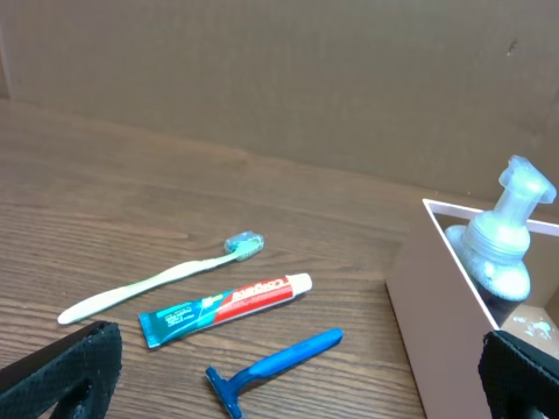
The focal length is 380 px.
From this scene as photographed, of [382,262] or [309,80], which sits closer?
[382,262]

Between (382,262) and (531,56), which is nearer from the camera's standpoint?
(382,262)

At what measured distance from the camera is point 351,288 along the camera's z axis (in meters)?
0.372

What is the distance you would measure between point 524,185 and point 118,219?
1.195 feet

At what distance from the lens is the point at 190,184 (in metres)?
0.485

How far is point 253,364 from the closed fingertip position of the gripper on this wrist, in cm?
20.1

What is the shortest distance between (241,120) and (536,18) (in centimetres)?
42.5

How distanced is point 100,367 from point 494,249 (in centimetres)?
25.6

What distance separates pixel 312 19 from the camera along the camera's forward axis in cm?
49.9

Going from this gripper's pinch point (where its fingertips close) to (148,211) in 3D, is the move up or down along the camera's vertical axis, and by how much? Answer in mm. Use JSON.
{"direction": "up", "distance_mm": 32}

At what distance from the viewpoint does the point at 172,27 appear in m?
0.520

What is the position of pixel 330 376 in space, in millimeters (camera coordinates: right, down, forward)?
(38, 126, 282)

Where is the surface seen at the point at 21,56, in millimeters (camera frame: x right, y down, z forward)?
(-371, -221, 561)

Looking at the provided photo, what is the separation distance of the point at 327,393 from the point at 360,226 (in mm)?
244

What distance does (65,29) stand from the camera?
53.4 cm

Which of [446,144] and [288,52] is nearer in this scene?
[288,52]

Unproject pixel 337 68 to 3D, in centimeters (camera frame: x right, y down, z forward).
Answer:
(8.2, -20.0, 53.0)

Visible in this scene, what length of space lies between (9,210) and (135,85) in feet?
0.882

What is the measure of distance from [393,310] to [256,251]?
0.480 feet

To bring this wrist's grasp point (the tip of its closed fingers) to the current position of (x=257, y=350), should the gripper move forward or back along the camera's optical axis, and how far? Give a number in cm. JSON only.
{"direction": "forward", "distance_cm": 19.5}

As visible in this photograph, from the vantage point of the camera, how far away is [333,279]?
0.378 metres

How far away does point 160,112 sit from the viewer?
586 mm

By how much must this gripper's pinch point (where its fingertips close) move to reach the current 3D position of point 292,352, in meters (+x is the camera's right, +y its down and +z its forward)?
(0.006, 0.072, 0.185)

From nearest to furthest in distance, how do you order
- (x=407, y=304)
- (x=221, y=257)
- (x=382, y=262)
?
1. (x=407, y=304)
2. (x=221, y=257)
3. (x=382, y=262)

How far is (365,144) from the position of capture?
588 mm

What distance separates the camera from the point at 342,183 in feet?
1.885

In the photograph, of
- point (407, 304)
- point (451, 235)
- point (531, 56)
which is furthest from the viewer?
point (531, 56)
